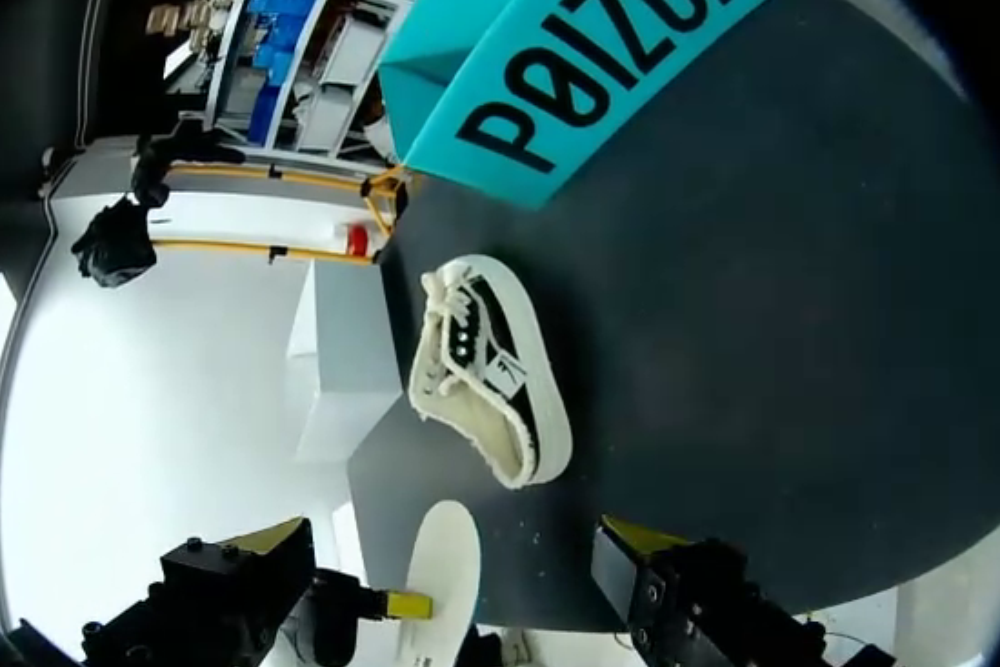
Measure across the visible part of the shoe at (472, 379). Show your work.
Physical size ~ 13.9 cm
Endpoints: (410, 399), (547, 356)
Apparent size = sqrt((547 - 410)**2 + (399 - 356)**2) = 144 px
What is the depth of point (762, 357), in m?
0.19
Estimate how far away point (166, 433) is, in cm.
135.3
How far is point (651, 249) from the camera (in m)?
0.26
